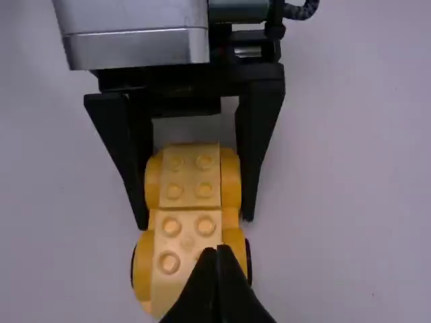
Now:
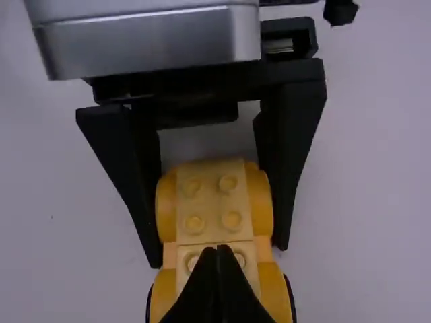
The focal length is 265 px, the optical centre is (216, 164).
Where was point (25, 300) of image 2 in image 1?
[38, 259]
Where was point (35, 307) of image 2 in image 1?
[45, 265]
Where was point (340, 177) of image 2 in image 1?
[304, 175]
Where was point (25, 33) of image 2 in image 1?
[47, 42]
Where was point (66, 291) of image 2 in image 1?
[70, 254]
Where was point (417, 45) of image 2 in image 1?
[384, 66]
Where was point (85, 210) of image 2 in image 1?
[89, 191]
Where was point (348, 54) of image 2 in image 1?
[324, 72]
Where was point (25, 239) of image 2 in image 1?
[40, 212]
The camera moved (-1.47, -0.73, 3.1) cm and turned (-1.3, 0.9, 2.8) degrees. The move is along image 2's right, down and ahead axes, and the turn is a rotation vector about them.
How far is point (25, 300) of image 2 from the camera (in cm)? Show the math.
Same point in image 1: (38, 259)
Lens distortion: small
With the camera's turn undone = (38, 259) rotated by (1.3, -0.9, -2.8) degrees = (38, 262)
Parallax in y = 262 - 300 = -38 px
Pixels from centre = 262 - 164 = 98 px
Depth = (focal length * move down - pixels from centre * move ahead) / parallax = (265 * (-0.73) - 98 * 3.1) / (-38) = (-193.45 - 303.8) / (-38) = -497.25 / (-38) = 13.1 cm
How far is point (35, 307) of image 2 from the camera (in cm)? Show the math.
Same point in image 1: (45, 265)
Lens distortion: small
With the camera's turn undone = (45, 265) rotated by (1.3, -0.9, -2.8) degrees = (46, 267)
Parallax in y = 267 - 307 = -40 px
Pixels from centre = 267 - 164 = 103 px
Depth = (focal length * move down - pixels from centre * move ahead) / parallax = (265 * (-0.73) - 103 * 3.1) / (-40) = (-193.45 - 319.3) / (-40) = -512.75 / (-40) = 12.8 cm
